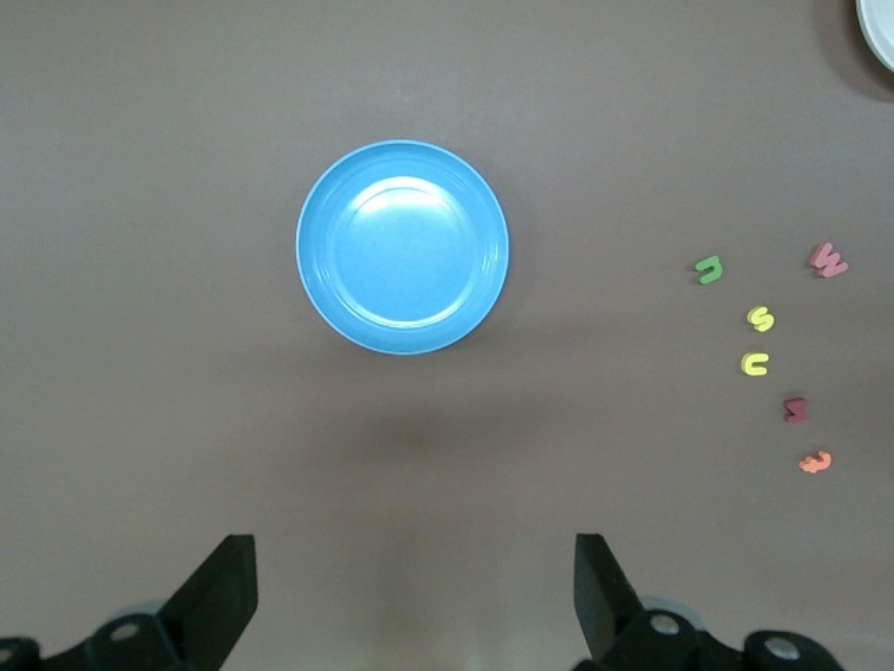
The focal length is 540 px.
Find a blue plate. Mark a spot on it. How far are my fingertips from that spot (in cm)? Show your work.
Where the fingertips would meet: pixel (417, 546), depth ≈ 16.4 cm
Blue plate: pixel (401, 241), depth ≈ 51.9 cm
Ahead = object depth − fingertip depth = 51.9 − 16.4 = 35.5 cm
Right of the fingertips ≈ -3.7 cm
Down from the fingertips ≈ -15.8 cm
Distance = √(ahead² + right² + down²) = √(35.5² + (-3.7)² + (-15.8)²) = 39.0 cm
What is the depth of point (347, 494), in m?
0.579
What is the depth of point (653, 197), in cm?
52.3
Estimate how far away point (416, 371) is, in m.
0.552
